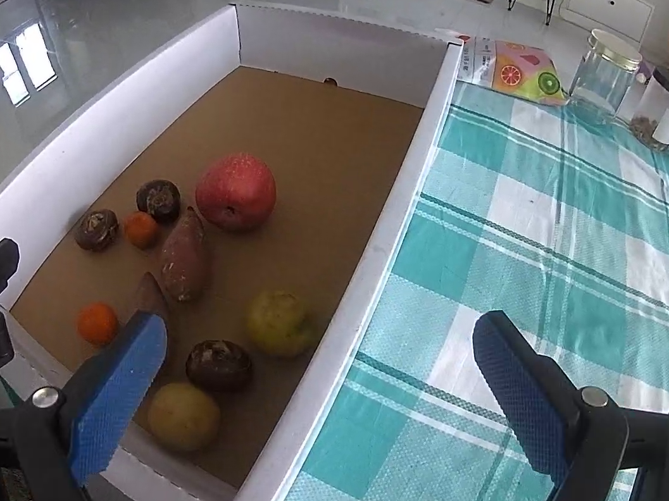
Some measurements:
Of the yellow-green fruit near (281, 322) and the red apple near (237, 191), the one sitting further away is the red apple.
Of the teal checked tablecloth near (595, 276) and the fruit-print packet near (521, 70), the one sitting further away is the fruit-print packet.
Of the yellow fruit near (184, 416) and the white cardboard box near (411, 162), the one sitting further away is the white cardboard box.
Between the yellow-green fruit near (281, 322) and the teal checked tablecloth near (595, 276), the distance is 307 mm.
